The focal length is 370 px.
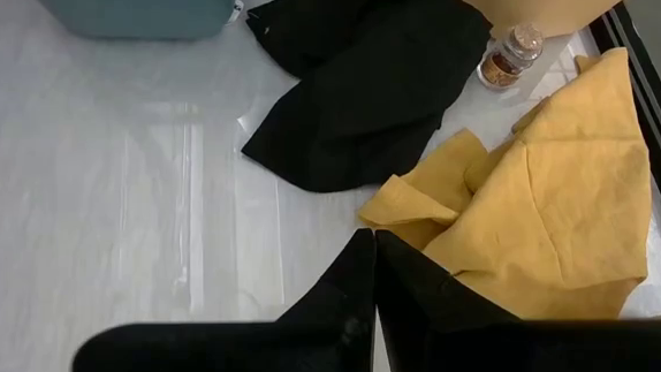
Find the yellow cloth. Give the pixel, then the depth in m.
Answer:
(542, 215), 0.282 m

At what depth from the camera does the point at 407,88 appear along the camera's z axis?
1.043 feet

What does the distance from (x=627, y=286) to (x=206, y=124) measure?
356 millimetres

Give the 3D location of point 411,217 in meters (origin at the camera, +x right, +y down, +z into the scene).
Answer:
(0.059, 0.022, 0.269)

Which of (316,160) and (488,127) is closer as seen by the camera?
(316,160)

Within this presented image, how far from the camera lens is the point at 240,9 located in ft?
1.20

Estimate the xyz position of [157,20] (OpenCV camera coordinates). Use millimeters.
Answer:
(-143, -137, 308)

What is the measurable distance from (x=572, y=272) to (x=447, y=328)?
0.888ft

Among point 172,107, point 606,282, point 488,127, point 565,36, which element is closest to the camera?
point 606,282

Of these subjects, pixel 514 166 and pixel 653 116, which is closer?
pixel 514 166

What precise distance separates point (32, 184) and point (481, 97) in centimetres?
39.5

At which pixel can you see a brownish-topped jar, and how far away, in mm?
(508,58), 342 mm

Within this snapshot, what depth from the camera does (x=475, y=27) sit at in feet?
1.05

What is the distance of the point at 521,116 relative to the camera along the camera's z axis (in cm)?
36.7

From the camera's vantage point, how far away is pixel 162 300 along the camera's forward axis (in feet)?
0.88

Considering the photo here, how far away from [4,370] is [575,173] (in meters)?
0.43

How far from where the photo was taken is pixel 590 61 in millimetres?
402

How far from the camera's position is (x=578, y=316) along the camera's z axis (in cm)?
28.0

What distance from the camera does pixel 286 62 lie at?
0.34m
